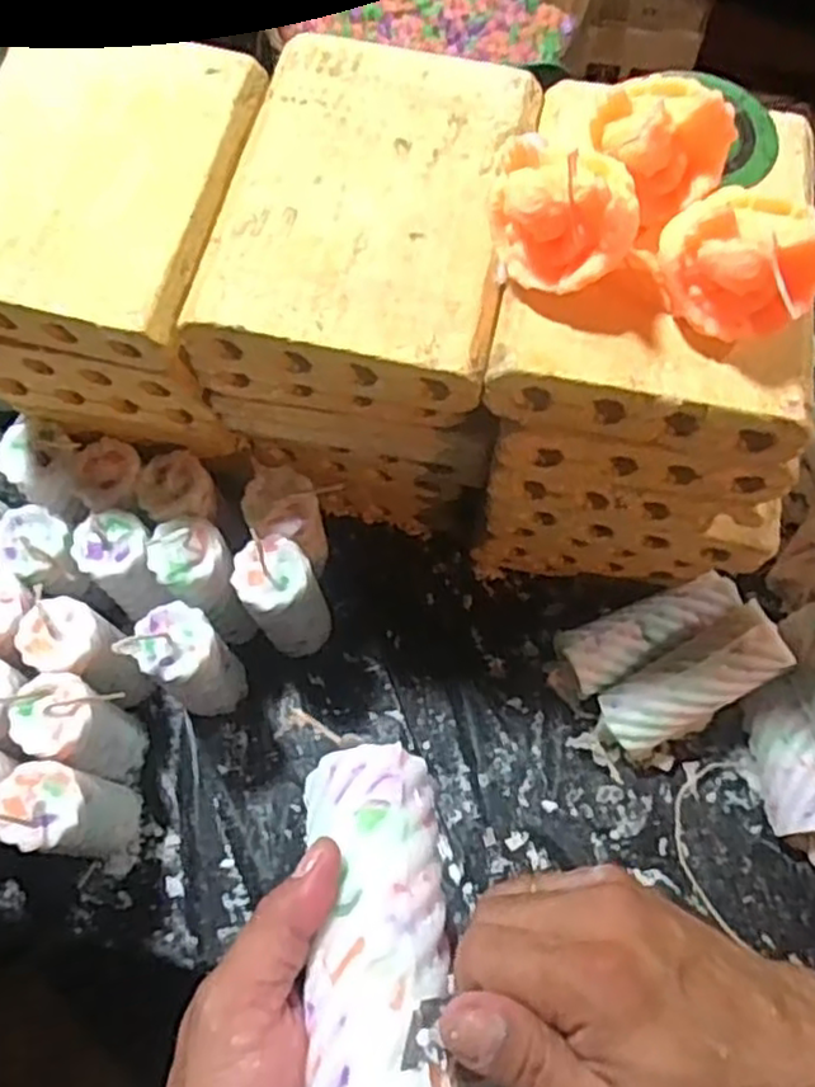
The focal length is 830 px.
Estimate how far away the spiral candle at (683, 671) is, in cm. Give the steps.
Opposite edges: (610, 736), (777, 627)
Real size ≈ 14.4 cm
Apparent size = √((777 − 610)² + (736 − 627)²) = 199 px
Depth = focal length × real size ÷ apparent size = 830 × 14.4 ÷ 199 = 60.1 cm
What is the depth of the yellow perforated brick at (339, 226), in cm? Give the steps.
Opposite edges: (394, 47), (320, 408)
Real size ≈ 21.6 cm
Apparent size = √((394 − 320)² + (408 − 47)²) = 369 px
Depth = focal length × real size ÷ apparent size = 830 × 21.6 ÷ 369 = 48.6 cm
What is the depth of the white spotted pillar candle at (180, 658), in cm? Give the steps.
Opposite edges: (137, 621), (239, 704)
Real size ≈ 9.2 cm
Apparent size = √((239 − 137)² + (704 − 621)²) = 132 px
Depth = focal length × real size ÷ apparent size = 830 × 9.2 ÷ 132 = 57.8 cm
